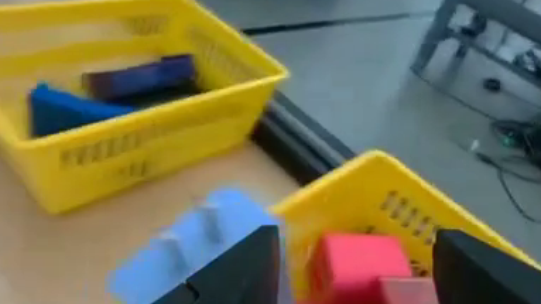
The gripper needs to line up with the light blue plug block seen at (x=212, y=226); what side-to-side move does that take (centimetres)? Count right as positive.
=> -3.8
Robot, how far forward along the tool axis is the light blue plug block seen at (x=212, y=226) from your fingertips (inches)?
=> 0.6
